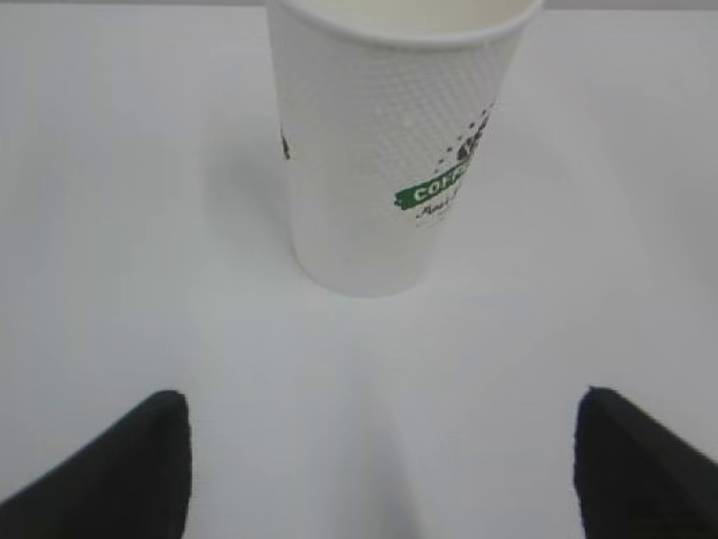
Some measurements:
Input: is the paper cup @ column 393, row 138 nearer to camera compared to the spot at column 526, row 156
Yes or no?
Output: yes
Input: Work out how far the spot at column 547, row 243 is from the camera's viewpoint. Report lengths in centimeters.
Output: about 28.7 cm
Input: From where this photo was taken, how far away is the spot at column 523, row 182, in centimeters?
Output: about 31.6 cm
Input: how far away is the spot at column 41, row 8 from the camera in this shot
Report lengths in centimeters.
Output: about 38.3 cm
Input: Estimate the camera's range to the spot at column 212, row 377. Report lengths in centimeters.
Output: about 22.5 cm
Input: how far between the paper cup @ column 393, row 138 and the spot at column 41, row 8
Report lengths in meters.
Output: about 0.292 m
